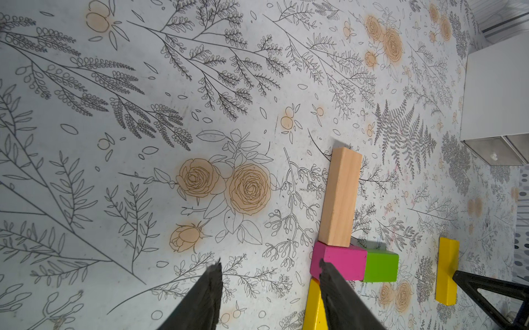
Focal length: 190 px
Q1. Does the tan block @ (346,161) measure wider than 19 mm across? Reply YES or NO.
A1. YES.

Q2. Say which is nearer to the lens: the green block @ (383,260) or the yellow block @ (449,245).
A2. The green block.

